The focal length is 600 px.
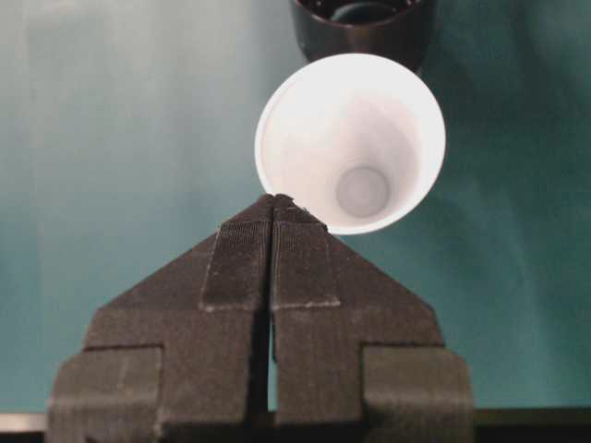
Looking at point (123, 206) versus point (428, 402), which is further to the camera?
point (123, 206)

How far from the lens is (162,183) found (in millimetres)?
325

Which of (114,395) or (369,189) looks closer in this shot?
(114,395)

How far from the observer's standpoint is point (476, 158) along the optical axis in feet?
1.040

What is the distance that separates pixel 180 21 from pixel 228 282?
10.83 inches

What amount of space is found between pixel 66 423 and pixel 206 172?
0.812ft

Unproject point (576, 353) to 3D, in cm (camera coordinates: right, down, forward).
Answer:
(14.0, 6.0, 29.4)

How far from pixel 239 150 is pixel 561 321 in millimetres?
187

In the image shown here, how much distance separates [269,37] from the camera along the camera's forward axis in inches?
13.28

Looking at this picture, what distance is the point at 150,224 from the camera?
12.61 inches

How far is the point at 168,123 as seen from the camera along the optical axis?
33.1 centimetres

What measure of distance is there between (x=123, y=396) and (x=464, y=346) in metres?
0.242

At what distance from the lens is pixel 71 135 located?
333mm

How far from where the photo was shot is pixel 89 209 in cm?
32.4

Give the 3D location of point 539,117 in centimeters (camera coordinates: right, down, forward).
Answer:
(13.2, -6.0, 31.9)

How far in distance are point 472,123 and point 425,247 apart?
0.239 ft

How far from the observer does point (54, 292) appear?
317mm

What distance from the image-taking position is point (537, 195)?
31.1 centimetres

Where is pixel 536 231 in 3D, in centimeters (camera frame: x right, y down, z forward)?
(12.6, 0.0, 30.7)

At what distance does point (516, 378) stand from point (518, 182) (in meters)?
0.100
